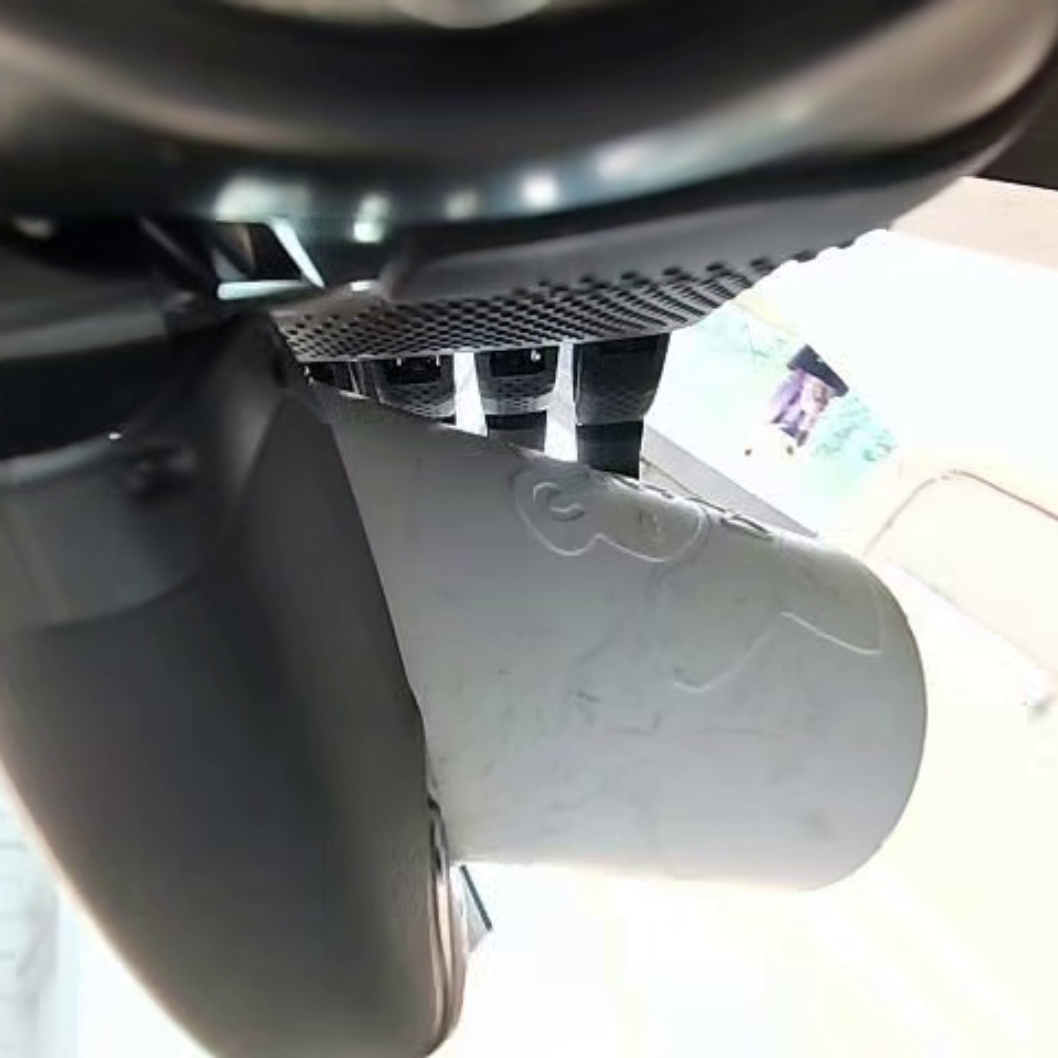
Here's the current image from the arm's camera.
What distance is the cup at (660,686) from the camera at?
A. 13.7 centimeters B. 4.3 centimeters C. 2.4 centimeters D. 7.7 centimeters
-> D
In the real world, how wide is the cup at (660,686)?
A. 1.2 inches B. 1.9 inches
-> B
